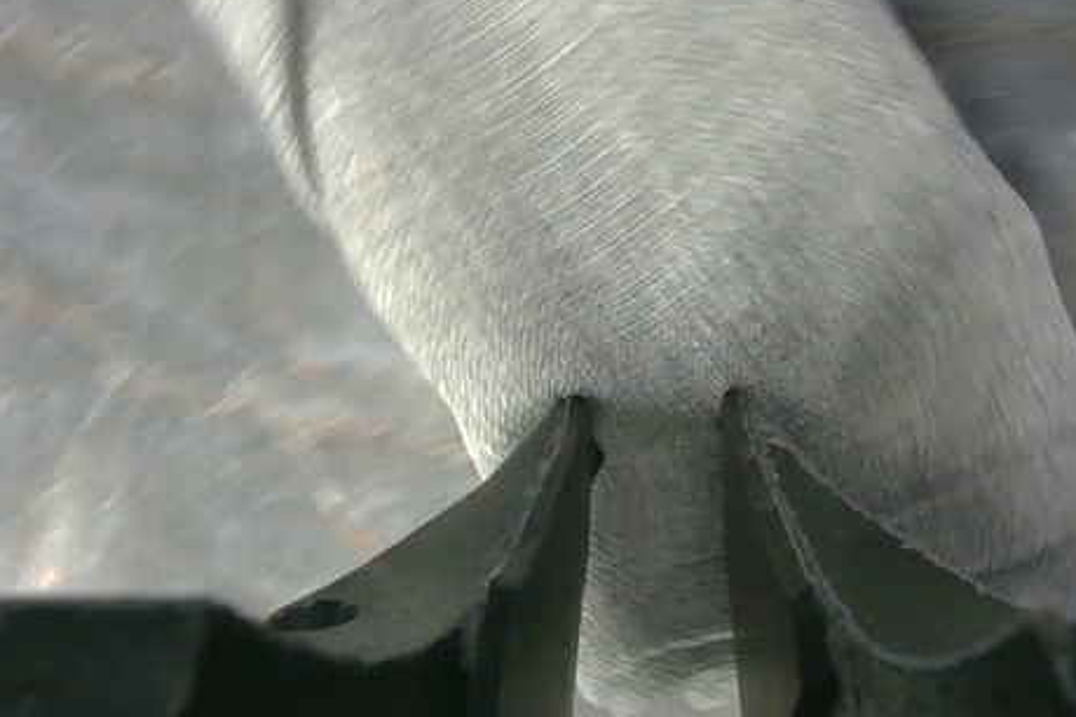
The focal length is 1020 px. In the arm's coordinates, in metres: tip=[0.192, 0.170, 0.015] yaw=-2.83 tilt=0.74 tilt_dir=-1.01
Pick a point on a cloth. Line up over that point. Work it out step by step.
Cloth: at (634, 165)
Where the gripper would land: (662, 415)
Error right in the image ≈ -0.005 m
Error up in the image ≈ 0.037 m
Image right, in the arm's axes = (cos(yaw), sin(yaw)) = (cos(-2.83), sin(-2.83)) = (-0.952, -0.307)
Image up, in the arm's axes = (-sin(yaw), cos(yaw)) = (0.307, -0.952)
Move = error right × image right + error up × image up = -0.005 × (-0.952, -0.307) + 0.037 × (0.307, -0.952) = (0.016, -0.034) m
Target = tip + move = (0.192, 0.170) + (0.016, -0.034) = (0.208, 0.136) m
Length of the move = √(0.016² + (-0.034)²) = 0.038 m
Lined up before moving (within 0.02 m)? 0.038 ≥ 0.02, so no
